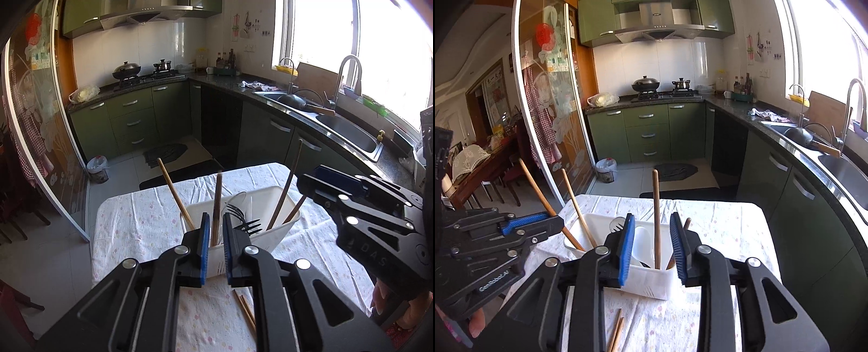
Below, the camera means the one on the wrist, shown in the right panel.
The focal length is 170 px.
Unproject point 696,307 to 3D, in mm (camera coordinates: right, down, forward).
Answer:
(79, 220, 217)

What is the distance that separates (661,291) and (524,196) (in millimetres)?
2300

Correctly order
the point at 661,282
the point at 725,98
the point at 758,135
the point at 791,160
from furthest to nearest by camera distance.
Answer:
the point at 725,98 > the point at 758,135 > the point at 791,160 > the point at 661,282

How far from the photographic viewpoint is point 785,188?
0.512 meters

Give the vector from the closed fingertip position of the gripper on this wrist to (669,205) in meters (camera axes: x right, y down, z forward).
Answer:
(0.052, 0.035, 0.314)

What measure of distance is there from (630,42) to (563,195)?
76.71 inches

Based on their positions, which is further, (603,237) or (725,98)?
(725,98)

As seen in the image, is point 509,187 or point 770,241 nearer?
point 770,241

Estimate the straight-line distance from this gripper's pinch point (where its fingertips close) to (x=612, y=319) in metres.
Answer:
0.234

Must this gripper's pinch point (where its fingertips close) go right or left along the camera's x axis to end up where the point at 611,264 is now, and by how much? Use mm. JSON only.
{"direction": "left", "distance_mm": 20}

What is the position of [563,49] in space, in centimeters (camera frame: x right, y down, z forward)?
(-81.3, -121.5, 105.2)

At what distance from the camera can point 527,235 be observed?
9.8cm

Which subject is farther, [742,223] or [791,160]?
[791,160]

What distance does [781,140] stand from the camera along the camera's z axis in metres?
0.545

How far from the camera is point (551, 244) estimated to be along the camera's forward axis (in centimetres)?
35.8

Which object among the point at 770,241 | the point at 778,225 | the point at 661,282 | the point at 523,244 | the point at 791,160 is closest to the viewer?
the point at 523,244

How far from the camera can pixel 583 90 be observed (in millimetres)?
1584

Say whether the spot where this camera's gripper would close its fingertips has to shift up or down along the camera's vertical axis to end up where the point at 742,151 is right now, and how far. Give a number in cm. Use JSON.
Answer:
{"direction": "up", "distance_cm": 20.6}

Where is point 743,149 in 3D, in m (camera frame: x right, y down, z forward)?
(0.572, -0.177, 0.901)

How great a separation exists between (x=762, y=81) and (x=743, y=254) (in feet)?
5.441

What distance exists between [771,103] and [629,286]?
169.3cm

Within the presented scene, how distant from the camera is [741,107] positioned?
1.138m

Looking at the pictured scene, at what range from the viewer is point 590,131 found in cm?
174.2

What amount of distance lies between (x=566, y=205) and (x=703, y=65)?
2228 millimetres

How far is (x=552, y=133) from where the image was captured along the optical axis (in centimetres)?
109.7

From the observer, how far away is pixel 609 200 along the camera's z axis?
486 mm

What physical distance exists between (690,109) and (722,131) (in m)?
0.531
